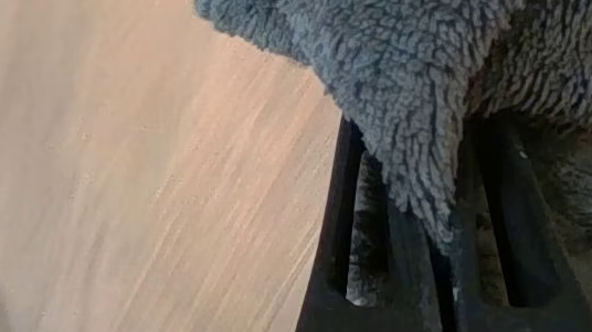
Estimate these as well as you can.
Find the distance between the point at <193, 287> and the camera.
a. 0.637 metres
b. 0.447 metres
b.
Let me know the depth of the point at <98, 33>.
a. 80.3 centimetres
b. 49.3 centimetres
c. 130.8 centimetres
b.
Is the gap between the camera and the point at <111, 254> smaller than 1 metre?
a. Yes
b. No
a.
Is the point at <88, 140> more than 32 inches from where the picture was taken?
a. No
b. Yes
a.
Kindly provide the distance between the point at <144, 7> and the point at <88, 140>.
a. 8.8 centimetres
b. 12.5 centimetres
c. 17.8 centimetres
b.
